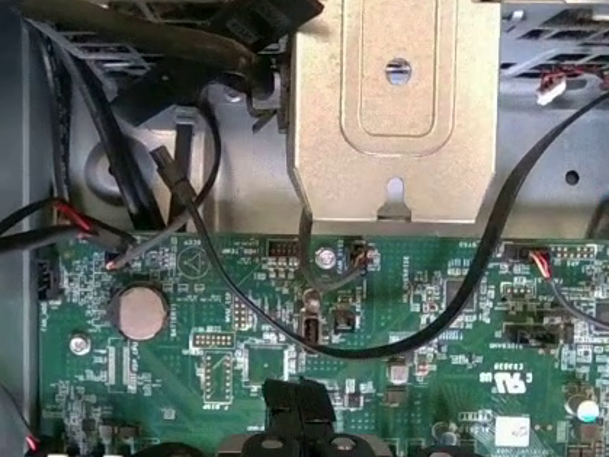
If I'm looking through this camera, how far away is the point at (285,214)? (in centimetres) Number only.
23.4
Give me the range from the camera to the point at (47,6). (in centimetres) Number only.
11.5
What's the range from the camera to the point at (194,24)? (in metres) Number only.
0.153
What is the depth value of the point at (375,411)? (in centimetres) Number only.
22.5
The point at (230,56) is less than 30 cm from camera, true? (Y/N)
Y
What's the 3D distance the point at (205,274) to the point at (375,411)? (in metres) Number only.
0.085
